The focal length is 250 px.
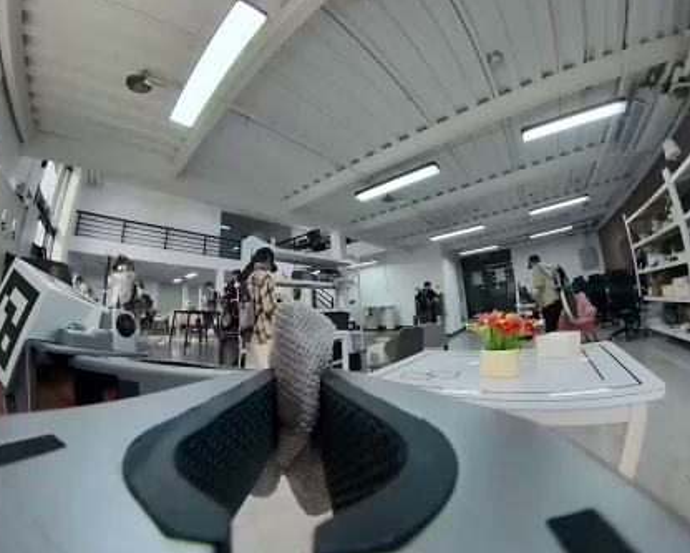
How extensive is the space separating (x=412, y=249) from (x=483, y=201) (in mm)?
1846

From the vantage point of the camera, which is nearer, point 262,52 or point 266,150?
point 262,52

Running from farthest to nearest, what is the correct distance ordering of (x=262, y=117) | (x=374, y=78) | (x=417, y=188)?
1. (x=417, y=188)
2. (x=262, y=117)
3. (x=374, y=78)

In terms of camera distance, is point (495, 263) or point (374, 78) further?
point (495, 263)

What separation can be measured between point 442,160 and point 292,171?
2.167 meters

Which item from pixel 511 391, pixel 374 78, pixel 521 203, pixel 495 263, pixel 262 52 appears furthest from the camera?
pixel 495 263

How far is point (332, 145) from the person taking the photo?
280.8 centimetres

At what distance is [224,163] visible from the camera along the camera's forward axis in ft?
9.366

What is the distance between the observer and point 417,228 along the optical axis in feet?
17.763

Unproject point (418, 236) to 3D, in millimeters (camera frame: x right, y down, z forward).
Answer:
(1654, -859, 5538)

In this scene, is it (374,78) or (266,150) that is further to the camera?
(266,150)

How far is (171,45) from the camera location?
111.9 centimetres

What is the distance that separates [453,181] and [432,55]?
2.626 m

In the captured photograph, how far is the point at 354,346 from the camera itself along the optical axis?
484.4cm

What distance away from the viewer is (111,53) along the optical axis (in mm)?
960

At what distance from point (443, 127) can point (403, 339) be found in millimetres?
2277

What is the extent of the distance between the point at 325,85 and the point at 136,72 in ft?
5.580

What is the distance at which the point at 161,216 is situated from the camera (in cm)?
416.9

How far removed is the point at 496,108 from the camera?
6.910 feet

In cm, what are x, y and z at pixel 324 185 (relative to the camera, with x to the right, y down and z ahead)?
(-28.7, -137.2, 360.5)

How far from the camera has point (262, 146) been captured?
8.716 feet

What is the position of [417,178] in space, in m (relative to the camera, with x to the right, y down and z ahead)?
(0.940, -1.209, 3.019)

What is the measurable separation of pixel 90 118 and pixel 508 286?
8.132 meters
